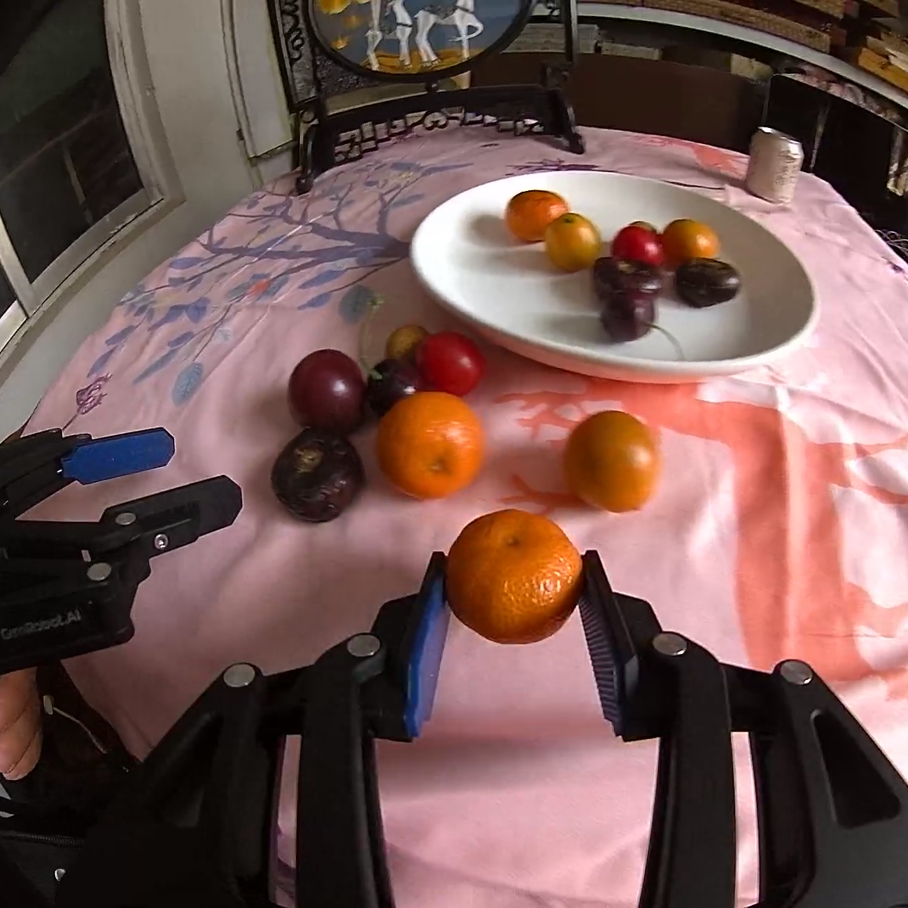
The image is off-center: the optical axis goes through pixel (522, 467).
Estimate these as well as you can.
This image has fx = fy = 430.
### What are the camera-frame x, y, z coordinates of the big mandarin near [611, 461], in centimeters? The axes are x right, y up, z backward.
(3.2, -0.2, -14.6)

